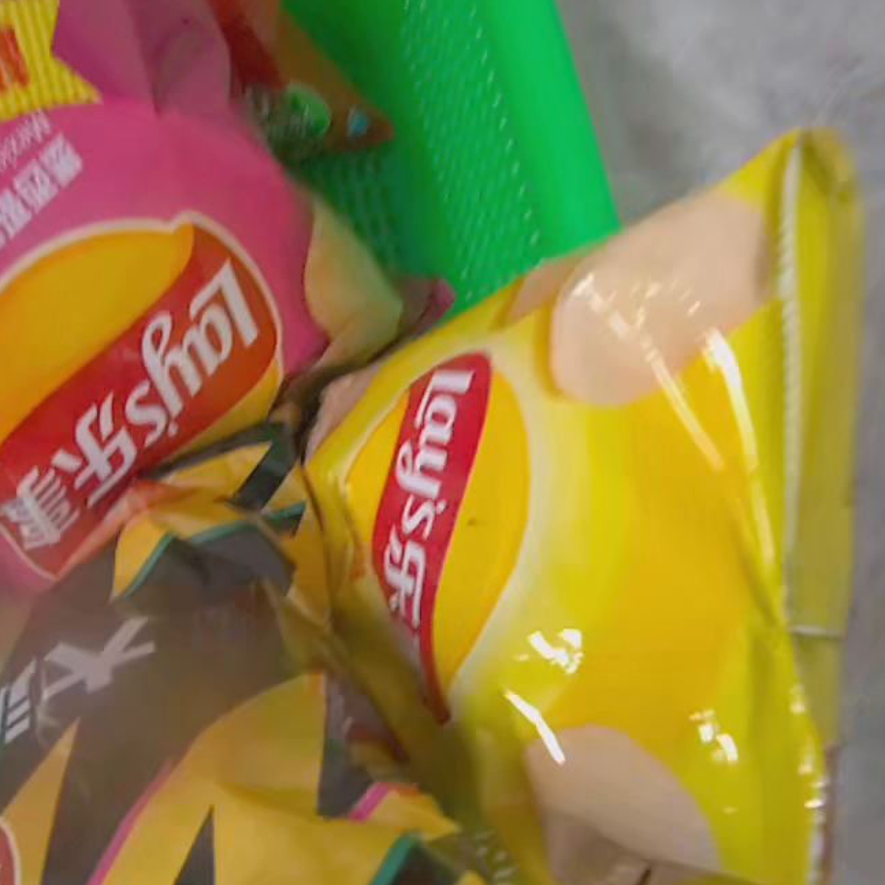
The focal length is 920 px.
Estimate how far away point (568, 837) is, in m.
0.16
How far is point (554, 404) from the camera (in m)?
0.17
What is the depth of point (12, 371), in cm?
20.1
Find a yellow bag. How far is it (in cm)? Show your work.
Location: (586, 469)
Opposite edges: (336, 575), (847, 595)
Apparent span = sqrt((847 - 336)**2 + (595 - 575)**2) = 511 px
True span ~ 9.7 cm
Depth = focal length * true span / apparent span = 920 * 9.7 / 511 = 17.5 cm
